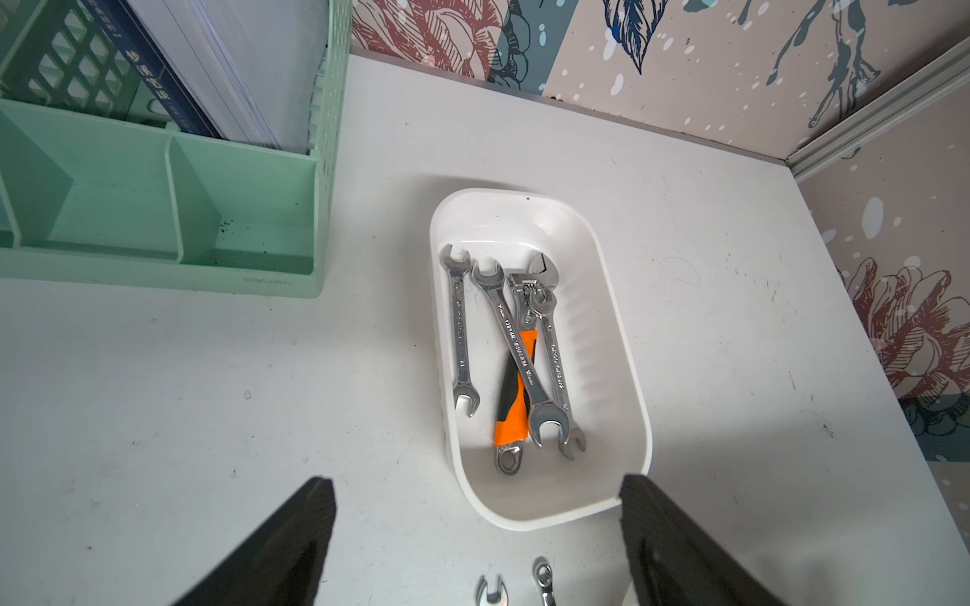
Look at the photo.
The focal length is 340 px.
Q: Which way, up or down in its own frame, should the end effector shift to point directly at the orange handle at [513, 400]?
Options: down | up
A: down
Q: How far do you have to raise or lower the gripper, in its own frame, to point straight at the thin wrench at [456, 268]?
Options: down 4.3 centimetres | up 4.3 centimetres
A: down 4.3 centimetres
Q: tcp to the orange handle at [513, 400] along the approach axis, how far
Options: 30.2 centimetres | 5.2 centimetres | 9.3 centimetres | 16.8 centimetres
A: 16.8 centimetres
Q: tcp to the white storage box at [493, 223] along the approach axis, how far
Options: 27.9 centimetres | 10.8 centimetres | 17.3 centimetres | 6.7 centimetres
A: 27.9 centimetres
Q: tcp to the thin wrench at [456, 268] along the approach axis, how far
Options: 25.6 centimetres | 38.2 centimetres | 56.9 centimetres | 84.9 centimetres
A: 25.6 centimetres
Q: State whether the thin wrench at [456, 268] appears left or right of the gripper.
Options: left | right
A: left
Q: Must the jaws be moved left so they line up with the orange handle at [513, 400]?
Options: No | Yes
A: No
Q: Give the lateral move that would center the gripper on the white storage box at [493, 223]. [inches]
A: Right 0.6 inches
